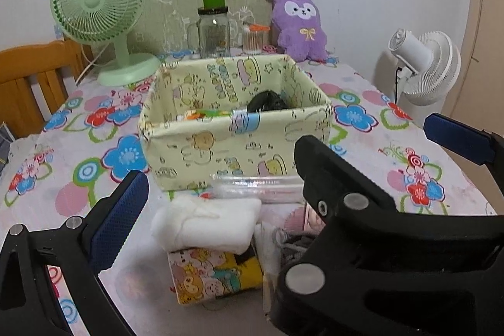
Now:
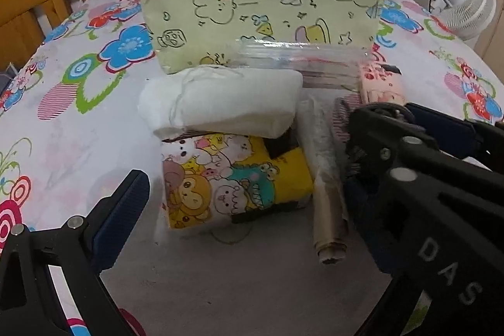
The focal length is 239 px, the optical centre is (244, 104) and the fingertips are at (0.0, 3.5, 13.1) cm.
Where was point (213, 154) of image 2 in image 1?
[202, 261]
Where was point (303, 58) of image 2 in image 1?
[261, 191]
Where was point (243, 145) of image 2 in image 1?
[220, 255]
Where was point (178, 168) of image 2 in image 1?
[181, 269]
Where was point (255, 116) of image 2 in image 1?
[227, 244]
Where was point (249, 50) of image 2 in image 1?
[223, 187]
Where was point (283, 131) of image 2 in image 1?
[244, 251]
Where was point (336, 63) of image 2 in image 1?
[285, 193]
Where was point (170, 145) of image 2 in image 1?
[174, 254]
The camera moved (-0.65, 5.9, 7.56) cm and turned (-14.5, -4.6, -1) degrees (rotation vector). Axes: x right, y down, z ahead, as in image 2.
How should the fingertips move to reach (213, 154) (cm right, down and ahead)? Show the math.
Same point in image 1: (202, 261)
Lens distortion: too large to triangulate
Estimated depth ≈ 12.2 cm
Right of the camera = (x − centre x) × depth ÷ focal length = (213 − 244) × 12.2 ÷ 239 = -1.6 cm
Down from the camera = (y − centre y) × depth ÷ focal length = (154 − 104) × 12.2 ÷ 239 = 2.6 cm
From the fingertips = (right, down, depth) − fingertips = (-1.6, 2.6, 12.2) − (0.0, 3.5, 13.1) = (-1.6, -0.9, -0.9) cm
Would closing now pinch that exact spot? maybe
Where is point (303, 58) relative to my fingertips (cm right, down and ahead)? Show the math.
Same point in image 1: (261, 191)
Lens distortion: too large to triangulate
Estimated depth ≈ 16.5 cm
Right of the camera ≈ 4.2 cm
Down from the camera ≈ -3.3 cm
From the fingertips = (right, down, depth) − fingertips = (4.2, -3.3, 16.5) − (0.0, 3.5, 13.1) = (4.2, -6.8, 3.4) cm
Would closing now pinch that exact spot? no
